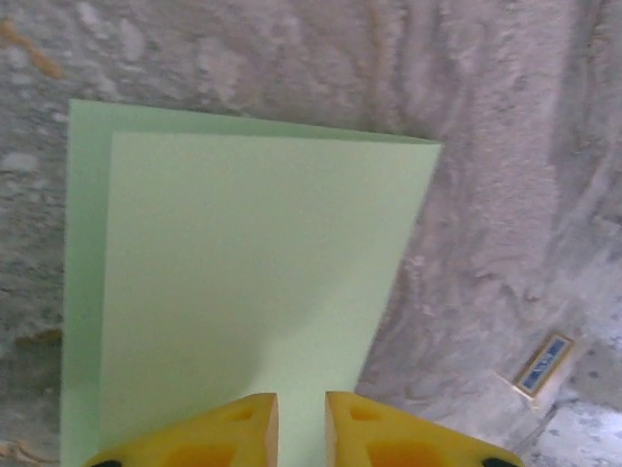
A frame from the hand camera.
Please say whether the paper near (244, 320) lies to the right of the robot's hand.
a. No b. Yes
Answer: a
